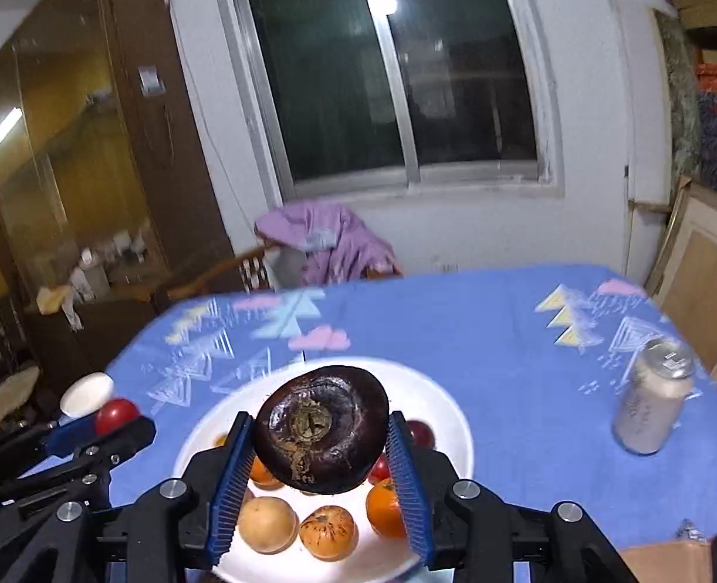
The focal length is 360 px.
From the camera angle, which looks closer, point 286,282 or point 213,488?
point 213,488

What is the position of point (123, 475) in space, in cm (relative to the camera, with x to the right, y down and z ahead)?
(-25.7, 19.9, 29.9)

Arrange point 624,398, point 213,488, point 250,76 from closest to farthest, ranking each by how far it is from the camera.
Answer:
point 213,488, point 624,398, point 250,76

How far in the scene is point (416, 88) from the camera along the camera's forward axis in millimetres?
1228

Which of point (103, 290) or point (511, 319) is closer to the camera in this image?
point (511, 319)

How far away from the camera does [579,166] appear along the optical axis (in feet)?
3.642

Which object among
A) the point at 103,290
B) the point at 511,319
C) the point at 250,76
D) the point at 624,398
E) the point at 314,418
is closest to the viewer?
the point at 314,418

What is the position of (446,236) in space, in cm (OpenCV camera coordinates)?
(33.6, -21.1, 134.9)

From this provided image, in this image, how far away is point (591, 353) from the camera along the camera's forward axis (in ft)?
1.185

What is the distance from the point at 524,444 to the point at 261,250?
107.1cm

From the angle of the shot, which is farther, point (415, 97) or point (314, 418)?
point (415, 97)

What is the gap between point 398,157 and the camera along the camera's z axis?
54.44 inches

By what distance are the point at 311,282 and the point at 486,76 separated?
1.039 metres

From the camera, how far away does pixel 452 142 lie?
4.273 ft

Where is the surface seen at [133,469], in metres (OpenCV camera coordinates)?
(-0.246, 0.193, 0.306)

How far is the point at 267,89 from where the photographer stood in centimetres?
131.7

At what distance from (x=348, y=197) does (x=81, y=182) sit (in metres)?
1.108

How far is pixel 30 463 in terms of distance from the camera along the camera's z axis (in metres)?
0.123

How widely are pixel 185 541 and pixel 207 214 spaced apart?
1.478m

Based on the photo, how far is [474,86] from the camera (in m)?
1.183

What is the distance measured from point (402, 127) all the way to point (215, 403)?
1.232 m

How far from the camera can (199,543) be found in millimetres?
55

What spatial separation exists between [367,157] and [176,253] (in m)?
0.834
